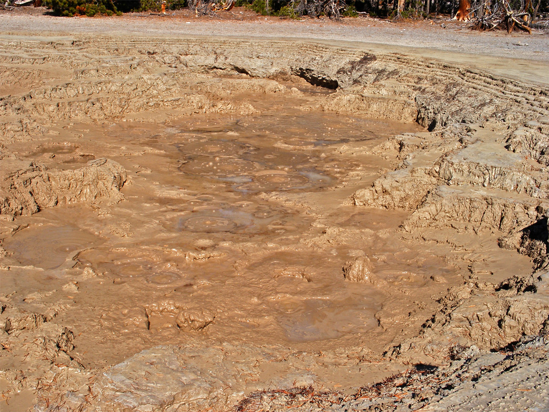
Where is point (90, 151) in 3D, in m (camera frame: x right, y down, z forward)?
(-2.87, -0.85, 7.57)

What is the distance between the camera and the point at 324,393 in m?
3.00

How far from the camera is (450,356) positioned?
10.9 feet

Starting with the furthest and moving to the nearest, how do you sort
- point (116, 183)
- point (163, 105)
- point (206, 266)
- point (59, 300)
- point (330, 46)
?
point (330, 46) → point (163, 105) → point (116, 183) → point (206, 266) → point (59, 300)

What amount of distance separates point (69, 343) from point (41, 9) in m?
19.4

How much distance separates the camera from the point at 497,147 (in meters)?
6.32

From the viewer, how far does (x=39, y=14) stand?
1766 centimetres

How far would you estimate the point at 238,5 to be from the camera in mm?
21281

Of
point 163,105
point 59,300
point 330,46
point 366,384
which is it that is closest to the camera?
point 366,384

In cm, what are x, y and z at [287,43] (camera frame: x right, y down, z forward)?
(36, -451, 1352)

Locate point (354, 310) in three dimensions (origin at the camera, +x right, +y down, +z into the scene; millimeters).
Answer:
(681, 889, 4160)

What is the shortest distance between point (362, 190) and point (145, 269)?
2.86m

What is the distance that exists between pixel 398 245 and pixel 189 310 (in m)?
2.36

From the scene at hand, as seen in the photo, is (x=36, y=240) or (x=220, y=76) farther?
(x=220, y=76)

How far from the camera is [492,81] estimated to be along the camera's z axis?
29.7 feet

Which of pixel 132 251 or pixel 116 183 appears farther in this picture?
pixel 116 183

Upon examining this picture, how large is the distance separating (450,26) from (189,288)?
17243 millimetres

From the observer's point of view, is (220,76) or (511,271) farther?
(220,76)

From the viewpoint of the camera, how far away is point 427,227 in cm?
536

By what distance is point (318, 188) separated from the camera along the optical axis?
668 centimetres

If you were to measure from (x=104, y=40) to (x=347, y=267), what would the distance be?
10604 mm

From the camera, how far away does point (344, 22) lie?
18.7 m

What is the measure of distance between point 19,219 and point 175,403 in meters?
3.53
